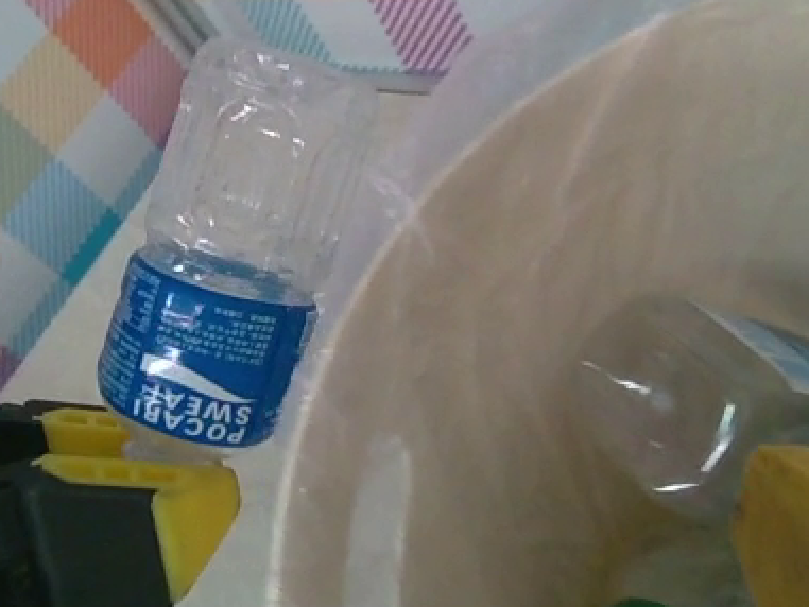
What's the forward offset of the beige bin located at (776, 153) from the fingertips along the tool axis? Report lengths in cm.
approx. 16.1 cm
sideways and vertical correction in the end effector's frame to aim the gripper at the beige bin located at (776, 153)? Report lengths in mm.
right by 139 mm and down by 30 mm
